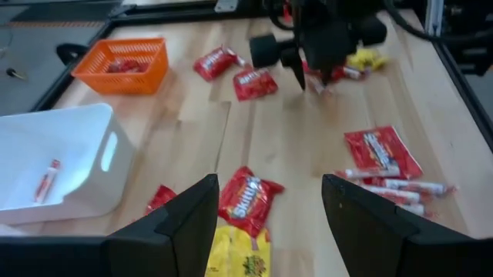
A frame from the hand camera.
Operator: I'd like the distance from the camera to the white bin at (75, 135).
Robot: 386 mm
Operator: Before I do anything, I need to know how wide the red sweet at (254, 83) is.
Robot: 67 mm
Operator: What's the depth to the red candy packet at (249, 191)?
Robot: 320 mm
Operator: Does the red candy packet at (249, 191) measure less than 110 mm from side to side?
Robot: Yes
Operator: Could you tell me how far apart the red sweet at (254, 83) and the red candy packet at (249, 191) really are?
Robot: 207 mm
